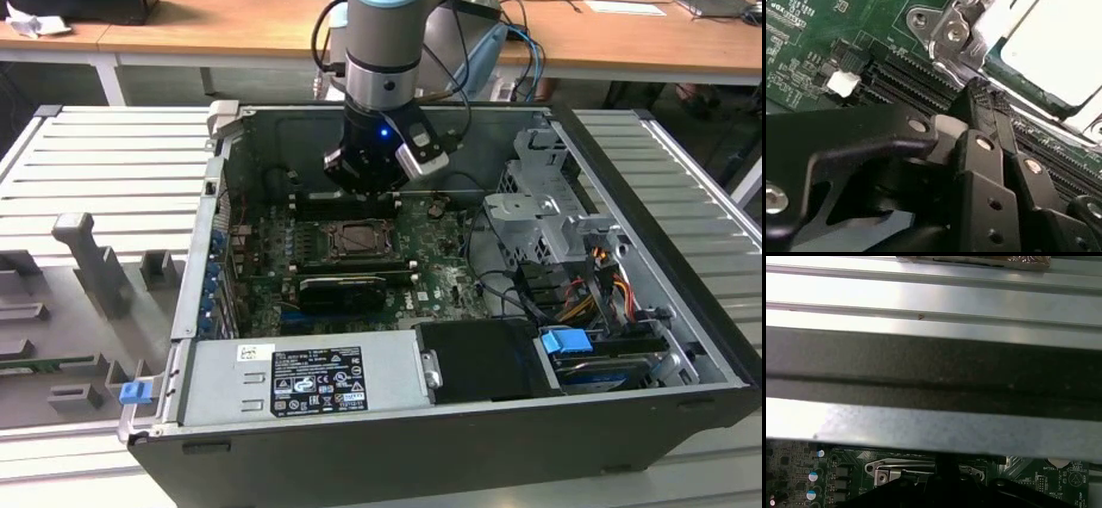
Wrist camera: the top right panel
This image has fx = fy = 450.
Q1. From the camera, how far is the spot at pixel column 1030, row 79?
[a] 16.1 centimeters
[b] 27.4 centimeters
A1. a

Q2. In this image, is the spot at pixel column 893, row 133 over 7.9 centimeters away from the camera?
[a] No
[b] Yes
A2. b

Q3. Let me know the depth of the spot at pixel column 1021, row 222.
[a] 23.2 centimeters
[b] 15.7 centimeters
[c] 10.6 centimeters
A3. c

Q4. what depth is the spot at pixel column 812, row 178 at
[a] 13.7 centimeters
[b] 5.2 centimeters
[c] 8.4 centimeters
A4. c

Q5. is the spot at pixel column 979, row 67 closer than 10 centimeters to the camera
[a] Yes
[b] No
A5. b

